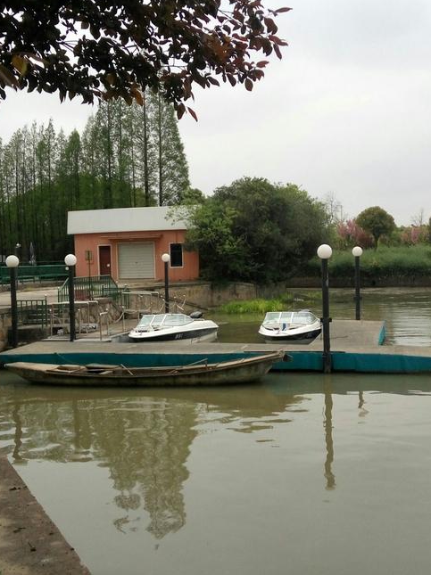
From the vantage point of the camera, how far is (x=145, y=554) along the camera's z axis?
5869mm

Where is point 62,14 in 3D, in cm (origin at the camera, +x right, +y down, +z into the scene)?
(-113, -202, 486)

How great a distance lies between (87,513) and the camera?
6964 mm

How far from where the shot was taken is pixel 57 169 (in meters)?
52.0

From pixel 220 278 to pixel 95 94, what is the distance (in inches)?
1297

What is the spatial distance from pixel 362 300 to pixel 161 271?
1226 centimetres

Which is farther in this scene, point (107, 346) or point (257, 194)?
point (257, 194)

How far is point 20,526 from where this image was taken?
5.55 meters

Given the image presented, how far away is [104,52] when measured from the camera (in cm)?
500

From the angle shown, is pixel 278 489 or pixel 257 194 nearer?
pixel 278 489

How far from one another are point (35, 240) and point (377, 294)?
89.1 feet

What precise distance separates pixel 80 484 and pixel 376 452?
3968mm

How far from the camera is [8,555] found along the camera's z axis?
494 cm

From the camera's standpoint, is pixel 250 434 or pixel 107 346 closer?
pixel 250 434

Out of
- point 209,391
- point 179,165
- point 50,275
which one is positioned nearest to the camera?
point 209,391

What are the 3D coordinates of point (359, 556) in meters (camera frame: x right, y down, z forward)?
(1.27, 2.38, 5.78)

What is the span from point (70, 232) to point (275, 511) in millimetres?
35947

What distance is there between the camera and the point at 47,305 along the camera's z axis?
2084 centimetres

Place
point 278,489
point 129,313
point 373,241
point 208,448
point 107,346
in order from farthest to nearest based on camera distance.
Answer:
point 373,241 > point 129,313 > point 107,346 > point 208,448 > point 278,489

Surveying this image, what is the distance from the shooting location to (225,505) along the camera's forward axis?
7.12 metres

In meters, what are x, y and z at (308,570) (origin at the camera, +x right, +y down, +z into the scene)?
(0.79, 2.40, 5.57)

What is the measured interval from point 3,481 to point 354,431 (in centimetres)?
553

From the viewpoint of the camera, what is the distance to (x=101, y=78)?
5.12 m
